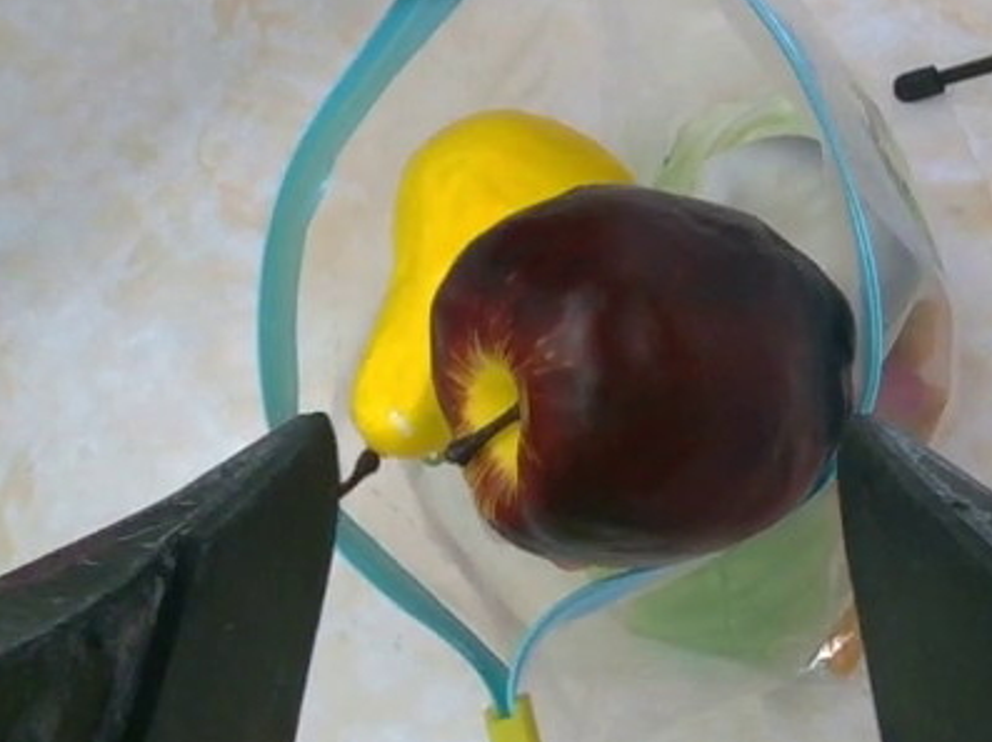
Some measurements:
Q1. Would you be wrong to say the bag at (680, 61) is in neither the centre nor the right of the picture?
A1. Yes.

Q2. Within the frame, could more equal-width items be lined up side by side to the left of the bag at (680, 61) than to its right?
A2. Yes.

